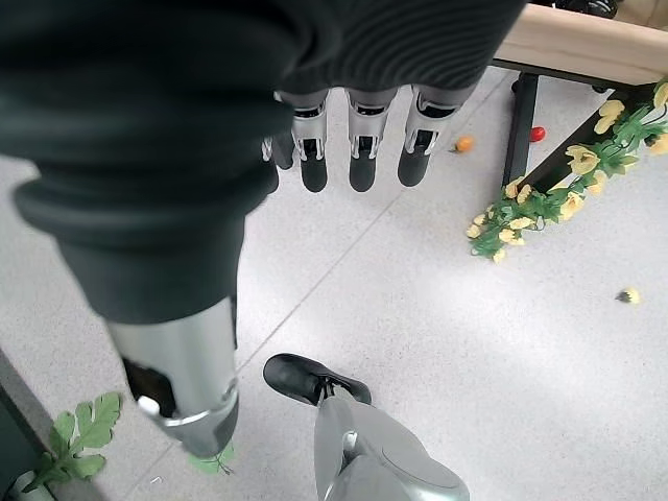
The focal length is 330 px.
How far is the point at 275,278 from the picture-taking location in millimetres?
634

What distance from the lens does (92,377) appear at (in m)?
0.60

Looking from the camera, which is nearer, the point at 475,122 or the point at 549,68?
the point at 549,68

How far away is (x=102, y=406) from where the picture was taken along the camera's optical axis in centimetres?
58.4

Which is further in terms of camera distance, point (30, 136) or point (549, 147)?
point (549, 147)

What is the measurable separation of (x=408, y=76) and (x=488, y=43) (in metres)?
0.02

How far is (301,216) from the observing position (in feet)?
2.18

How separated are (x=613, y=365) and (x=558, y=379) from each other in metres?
0.10

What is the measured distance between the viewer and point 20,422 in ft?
1.81

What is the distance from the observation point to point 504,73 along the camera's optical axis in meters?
0.70

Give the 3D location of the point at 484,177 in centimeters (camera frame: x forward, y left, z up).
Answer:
(65.1, -33.0, 17.4)

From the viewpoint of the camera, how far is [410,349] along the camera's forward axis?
1.920ft

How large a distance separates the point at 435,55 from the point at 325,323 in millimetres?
552

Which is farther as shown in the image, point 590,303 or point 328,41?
point 590,303

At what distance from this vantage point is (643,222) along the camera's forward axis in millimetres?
608

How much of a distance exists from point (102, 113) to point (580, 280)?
74.4 cm

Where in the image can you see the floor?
[501,344]

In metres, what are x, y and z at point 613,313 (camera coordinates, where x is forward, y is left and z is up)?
(0.576, -0.518, -0.084)
